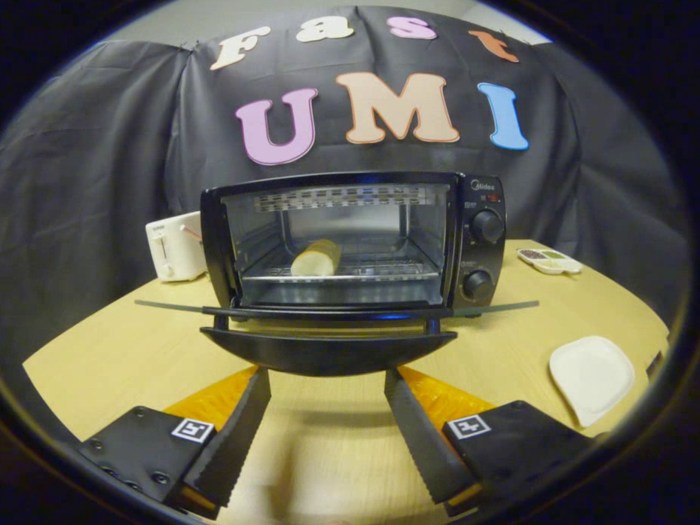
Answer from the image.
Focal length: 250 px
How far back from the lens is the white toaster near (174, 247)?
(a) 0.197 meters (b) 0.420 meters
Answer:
b
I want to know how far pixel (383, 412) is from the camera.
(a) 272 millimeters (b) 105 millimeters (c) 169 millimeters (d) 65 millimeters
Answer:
c
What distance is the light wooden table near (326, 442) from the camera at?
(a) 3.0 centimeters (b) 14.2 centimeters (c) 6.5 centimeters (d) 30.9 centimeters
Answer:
b
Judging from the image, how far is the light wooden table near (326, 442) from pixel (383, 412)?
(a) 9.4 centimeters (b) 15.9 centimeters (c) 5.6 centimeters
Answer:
c
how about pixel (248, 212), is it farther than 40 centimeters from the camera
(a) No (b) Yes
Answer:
a
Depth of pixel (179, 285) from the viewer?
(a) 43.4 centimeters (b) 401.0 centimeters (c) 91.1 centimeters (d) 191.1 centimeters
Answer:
a
